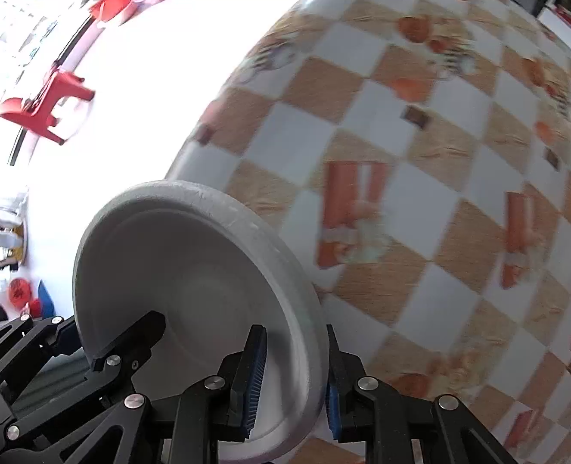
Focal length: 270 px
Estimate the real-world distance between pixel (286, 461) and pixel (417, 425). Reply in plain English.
Straight line: 229 millimeters.
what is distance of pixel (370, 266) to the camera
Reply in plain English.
Roughly 201 millimeters from the viewpoint.
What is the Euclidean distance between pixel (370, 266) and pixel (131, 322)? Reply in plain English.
Somewhere around 173 millimeters.
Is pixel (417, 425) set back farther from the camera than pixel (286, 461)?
No
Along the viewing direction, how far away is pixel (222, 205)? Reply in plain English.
I'd say 82 millimeters.
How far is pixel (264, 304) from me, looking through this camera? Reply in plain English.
123 millimeters.
